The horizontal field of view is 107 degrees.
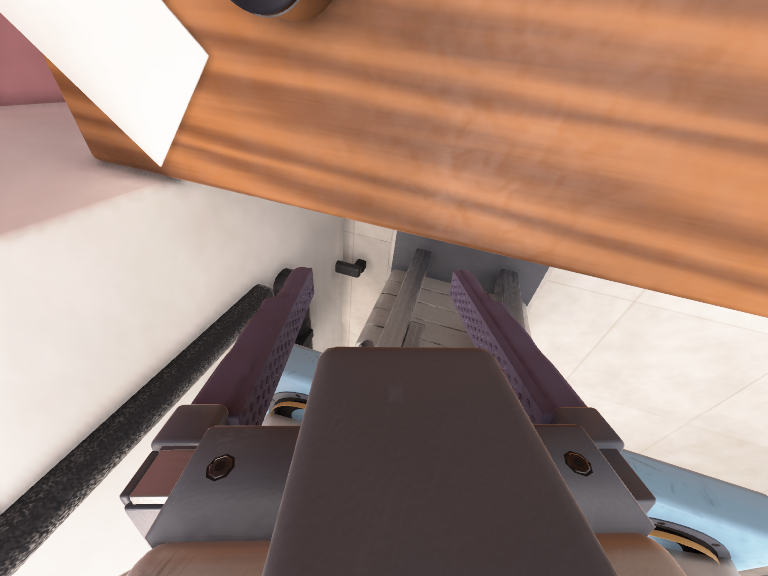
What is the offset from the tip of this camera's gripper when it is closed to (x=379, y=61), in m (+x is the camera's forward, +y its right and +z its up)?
(0.134, -0.004, 0.236)

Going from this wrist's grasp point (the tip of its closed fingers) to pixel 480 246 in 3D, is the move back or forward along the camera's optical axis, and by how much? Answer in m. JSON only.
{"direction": "forward", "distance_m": 0.221}

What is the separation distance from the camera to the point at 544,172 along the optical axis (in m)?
0.318

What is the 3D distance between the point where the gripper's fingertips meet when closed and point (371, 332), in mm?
681

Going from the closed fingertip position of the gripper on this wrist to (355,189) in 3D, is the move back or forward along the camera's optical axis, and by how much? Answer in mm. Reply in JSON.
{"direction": "forward", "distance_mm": 224}

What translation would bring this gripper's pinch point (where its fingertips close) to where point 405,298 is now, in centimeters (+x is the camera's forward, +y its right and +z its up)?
(63.2, 6.1, -3.3)

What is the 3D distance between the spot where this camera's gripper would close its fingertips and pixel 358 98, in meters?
0.268

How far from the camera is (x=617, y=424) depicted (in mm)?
1558

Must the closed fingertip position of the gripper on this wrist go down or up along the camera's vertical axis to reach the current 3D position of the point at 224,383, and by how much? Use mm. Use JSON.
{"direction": "down", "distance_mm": 31}

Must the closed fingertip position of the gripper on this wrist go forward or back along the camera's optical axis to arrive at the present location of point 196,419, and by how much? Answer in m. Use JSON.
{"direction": "back", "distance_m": 0.100}

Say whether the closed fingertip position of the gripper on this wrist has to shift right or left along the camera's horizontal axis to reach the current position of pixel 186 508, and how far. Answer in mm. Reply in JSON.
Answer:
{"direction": "left", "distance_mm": 31}

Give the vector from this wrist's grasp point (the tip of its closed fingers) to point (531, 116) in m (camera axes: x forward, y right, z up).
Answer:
(0.124, 0.152, 0.172)

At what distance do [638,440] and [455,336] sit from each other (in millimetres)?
1566

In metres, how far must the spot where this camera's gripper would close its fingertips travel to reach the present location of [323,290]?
1.145

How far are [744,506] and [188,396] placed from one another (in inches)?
33.83

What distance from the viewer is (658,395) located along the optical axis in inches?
53.96

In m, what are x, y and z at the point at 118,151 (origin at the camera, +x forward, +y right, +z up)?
(0.473, -0.440, 0.226)

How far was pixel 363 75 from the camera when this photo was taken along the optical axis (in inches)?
12.34

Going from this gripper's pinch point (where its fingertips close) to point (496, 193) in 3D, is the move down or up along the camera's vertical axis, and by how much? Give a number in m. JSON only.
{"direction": "up", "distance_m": 0.111}

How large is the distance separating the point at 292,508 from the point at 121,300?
0.582 m
